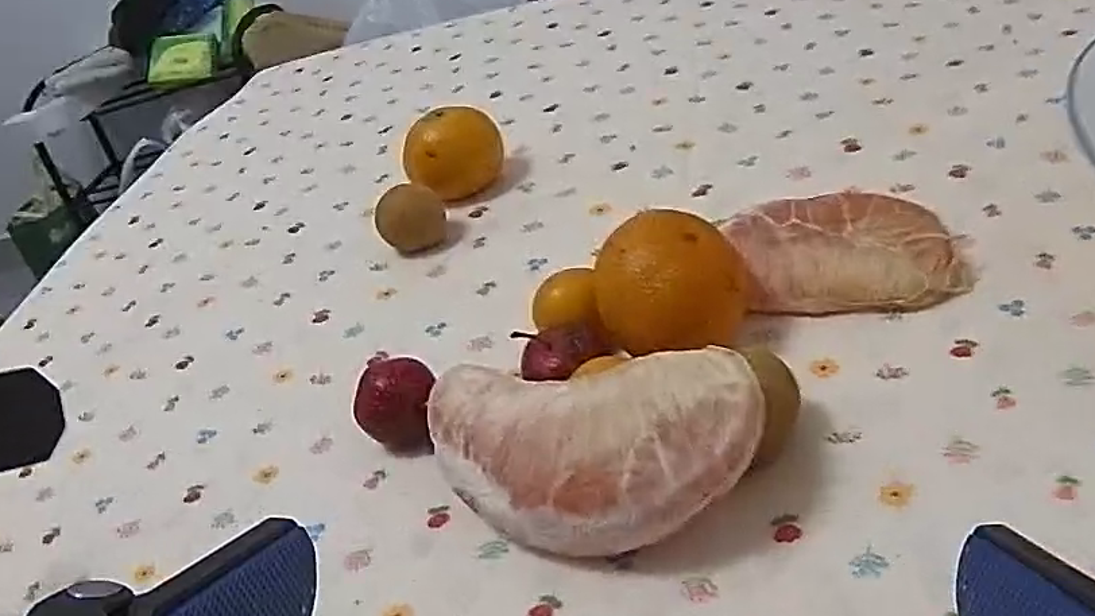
Query: Which edge of the image, left or right, should be trimmed inward to remove the peeled citrus segment at pixel (591,465) while keeping the red fruit at pixel (397,386)?
Result: right
Query: Passing an item from the spot of the red fruit at pixel (397,386) to the spot of the peeled citrus segment at pixel (591,465), which image direction does it move: left or right?
Result: right
